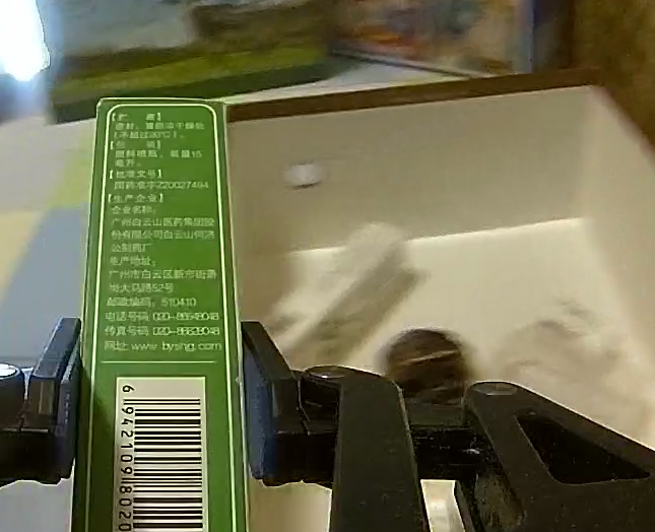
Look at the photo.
Distance of the spot at x=72, y=224 from the lens?
Answer:
568 mm
The spot at x=6, y=344 — depth?
Answer:
468 mm
Estimate depth: the spot at x=99, y=11.
Answer:
631 mm
the depth at the spot at x=442, y=4?
Answer:
668 mm
